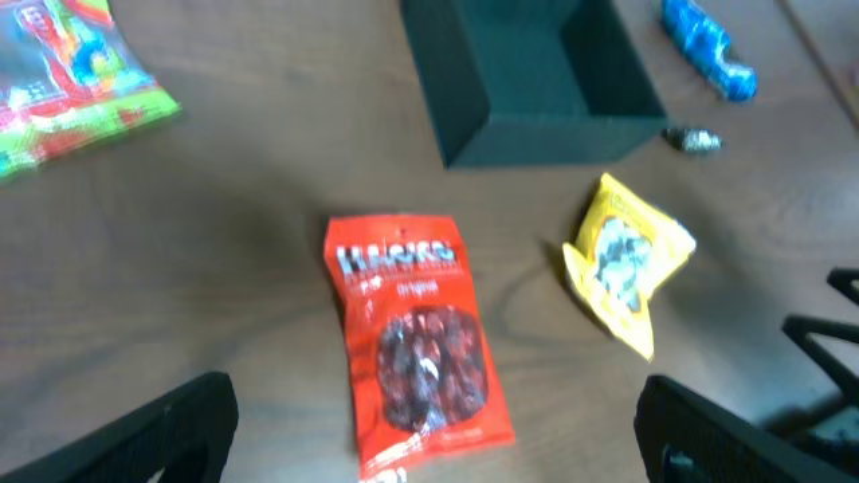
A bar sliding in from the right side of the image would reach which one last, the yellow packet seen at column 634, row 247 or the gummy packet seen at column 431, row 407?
The gummy packet.
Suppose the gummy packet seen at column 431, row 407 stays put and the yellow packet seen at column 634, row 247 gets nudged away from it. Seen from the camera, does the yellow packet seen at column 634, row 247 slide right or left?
Right.
